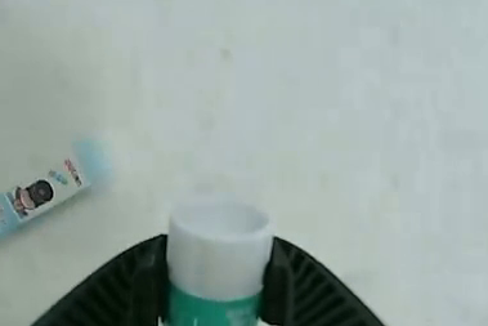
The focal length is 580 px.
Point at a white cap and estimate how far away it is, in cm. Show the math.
Position in the image: (216, 244)
Edges: (168, 240), (268, 258)
Size in the image = sqrt((268 - 168)^2 + (258 - 240)^2) = 102 px
Real size: about 2.1 cm
Distance from the camera = focal length * real size / size in the image = 580 * 2.1 / 102 = 11.9 cm
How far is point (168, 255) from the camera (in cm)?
12.3
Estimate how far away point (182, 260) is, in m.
0.12
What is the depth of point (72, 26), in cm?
25.1
